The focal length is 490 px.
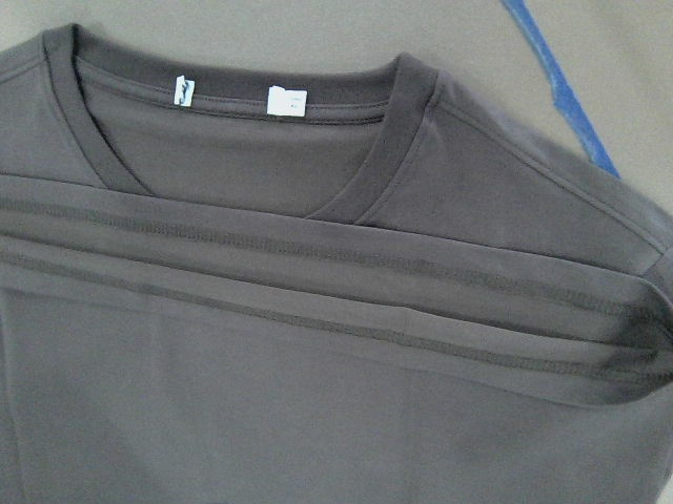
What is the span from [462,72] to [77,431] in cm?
32.8

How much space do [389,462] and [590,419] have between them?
0.116m

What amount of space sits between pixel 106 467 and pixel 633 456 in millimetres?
329

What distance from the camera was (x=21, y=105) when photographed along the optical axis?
0.268 meters

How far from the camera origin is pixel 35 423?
334 mm

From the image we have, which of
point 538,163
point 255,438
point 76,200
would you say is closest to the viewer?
point 538,163

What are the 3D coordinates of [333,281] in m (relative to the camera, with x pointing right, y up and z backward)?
(-0.002, -0.017, -0.267)

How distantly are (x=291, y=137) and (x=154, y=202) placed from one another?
8.8 cm

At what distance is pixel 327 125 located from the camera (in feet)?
0.804

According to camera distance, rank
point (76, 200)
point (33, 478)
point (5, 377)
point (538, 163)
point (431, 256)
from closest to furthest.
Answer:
point (538, 163)
point (431, 256)
point (76, 200)
point (5, 377)
point (33, 478)

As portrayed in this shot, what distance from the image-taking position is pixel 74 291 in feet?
0.975

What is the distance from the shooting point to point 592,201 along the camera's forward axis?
0.233 metres

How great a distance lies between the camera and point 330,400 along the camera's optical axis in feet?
0.945

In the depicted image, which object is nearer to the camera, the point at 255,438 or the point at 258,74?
the point at 258,74

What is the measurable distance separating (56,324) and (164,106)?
6.26 inches

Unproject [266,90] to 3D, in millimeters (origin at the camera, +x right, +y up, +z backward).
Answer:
(-36, 81, -245)

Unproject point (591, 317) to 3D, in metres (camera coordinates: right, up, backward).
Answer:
(0.130, -0.034, -0.248)

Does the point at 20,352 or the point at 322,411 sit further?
the point at 20,352

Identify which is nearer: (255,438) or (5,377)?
(255,438)

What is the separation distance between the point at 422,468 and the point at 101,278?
22.3 centimetres

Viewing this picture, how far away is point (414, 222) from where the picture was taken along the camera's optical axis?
25.1cm

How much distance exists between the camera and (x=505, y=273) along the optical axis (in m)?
0.250

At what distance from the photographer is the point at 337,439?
29.5 centimetres
